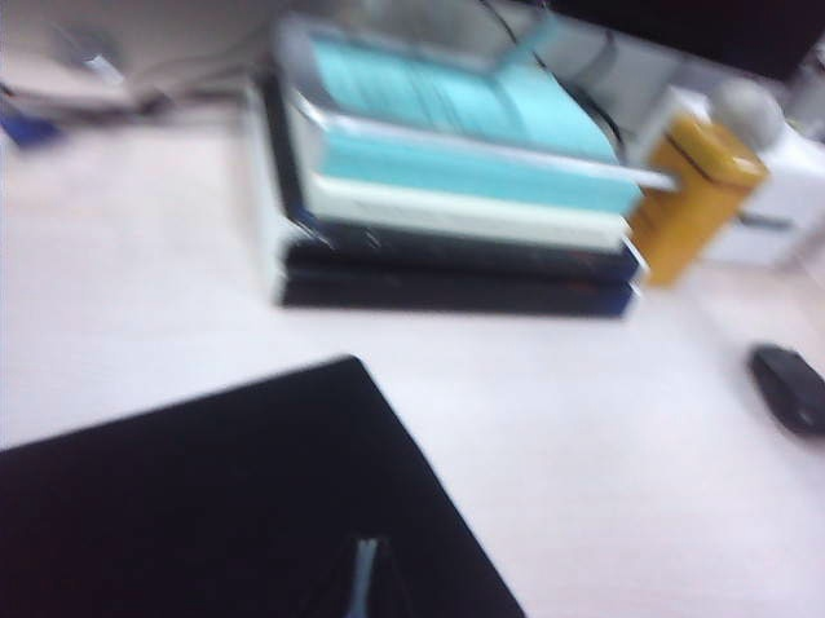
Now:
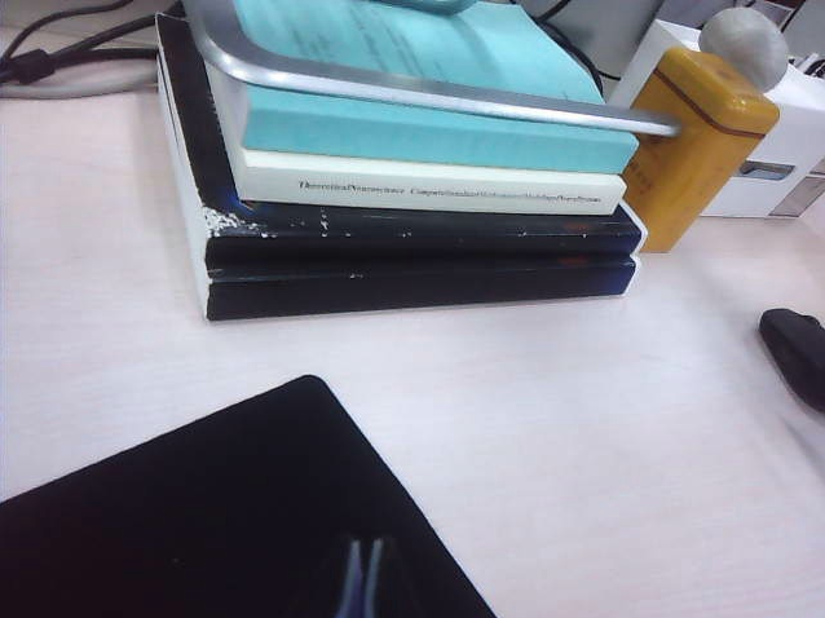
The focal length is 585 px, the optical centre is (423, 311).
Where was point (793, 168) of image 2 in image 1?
[791, 223]
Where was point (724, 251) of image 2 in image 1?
[724, 292]
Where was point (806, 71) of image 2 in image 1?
[809, 136]
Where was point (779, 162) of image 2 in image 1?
[777, 217]
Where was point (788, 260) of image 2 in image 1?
[785, 305]
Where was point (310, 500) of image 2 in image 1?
[349, 448]
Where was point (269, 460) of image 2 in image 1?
[319, 415]
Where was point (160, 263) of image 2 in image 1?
[242, 261]
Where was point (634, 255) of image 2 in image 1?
[634, 285]
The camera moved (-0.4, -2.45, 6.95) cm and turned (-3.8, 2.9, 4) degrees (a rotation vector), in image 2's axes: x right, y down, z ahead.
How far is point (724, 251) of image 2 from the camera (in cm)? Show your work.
Same point in image 1: (724, 292)
Lens distortion: small
With the camera's turn undone = (724, 292) rotated by (3.8, -2.9, -4) degrees = (686, 234)
Shift in x = 686 - 724 = -38 px
Pixels from centre = 686 - 423 = 263 px
Depth = (focal length * move right - pixels from centre * move ahead) / shift = (585 * (-0.4) - 263 * 6.95) / (-38) = (-234 - 1827.85) / (-38) = -2061.85 / (-38) = 54.3 cm
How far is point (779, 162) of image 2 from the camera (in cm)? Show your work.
Same point in image 1: (777, 217)
Lens distortion: small
With the camera's turn undone = (777, 217) rotated by (3.8, -2.9, -4) degrees = (734, 157)
Shift in x = 734 - 779 = -45 px
Pixels from centre = 734 - 423 = 311 px
Depth = (focal length * move right - pixels from centre * move ahead) / shift = (585 * (-0.4) - 311 * 6.95) / (-45) = (-234 - 2161.45) / (-45) = -2395.45 / (-45) = 53.2 cm
